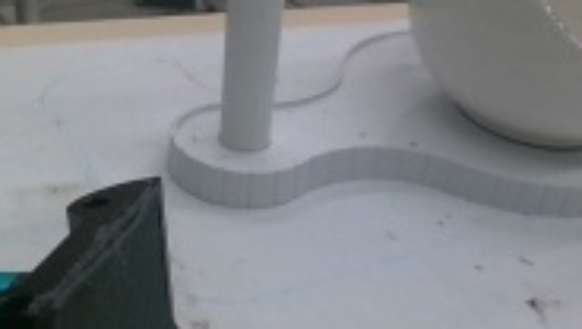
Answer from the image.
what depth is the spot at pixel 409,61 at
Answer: 0.372 metres from the camera.
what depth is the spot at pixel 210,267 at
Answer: 0.232 metres from the camera.
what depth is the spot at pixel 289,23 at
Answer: 0.432 metres from the camera.
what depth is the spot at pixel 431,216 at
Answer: 0.273 metres from the camera.
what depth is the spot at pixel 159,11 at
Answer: 2.194 metres from the camera.
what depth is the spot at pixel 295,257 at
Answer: 0.241 metres from the camera.
